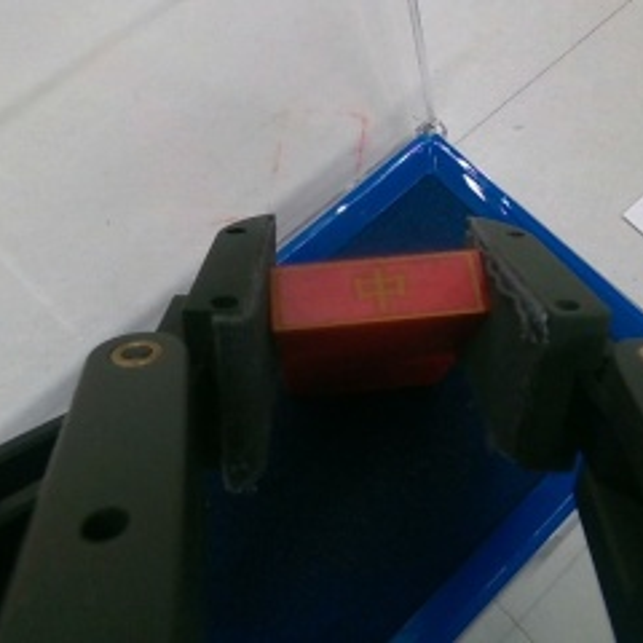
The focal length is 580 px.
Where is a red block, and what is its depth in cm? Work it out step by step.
Location: (373, 317)
Endpoints: (277, 332), (482, 314)
Apparent size = √((482 - 277)² + (332 - 314)²) = 206 px
Actual size ≈ 3.4 cm
Distance = focal length × actual size / apparent size = 580 × 3.4 / 206 = 9.6 cm
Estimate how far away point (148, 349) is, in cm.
7.8
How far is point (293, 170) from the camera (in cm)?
15.8
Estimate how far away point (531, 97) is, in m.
0.17
